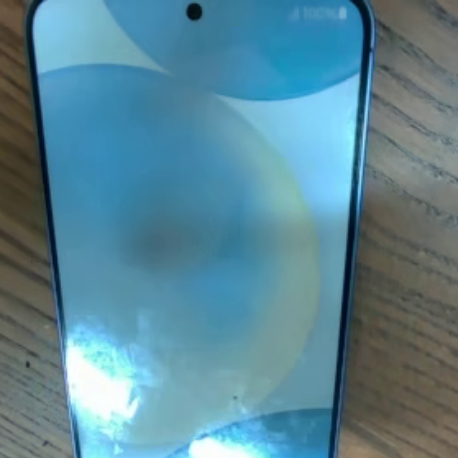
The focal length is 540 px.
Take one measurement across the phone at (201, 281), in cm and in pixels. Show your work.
Physical span ≈ 7.5 cm
Edges: (53, 281), (352, 281)
Apparent span = 352 − 53 = 299 px
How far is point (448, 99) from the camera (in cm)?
12.2
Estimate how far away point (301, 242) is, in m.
0.13
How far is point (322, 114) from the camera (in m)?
0.12
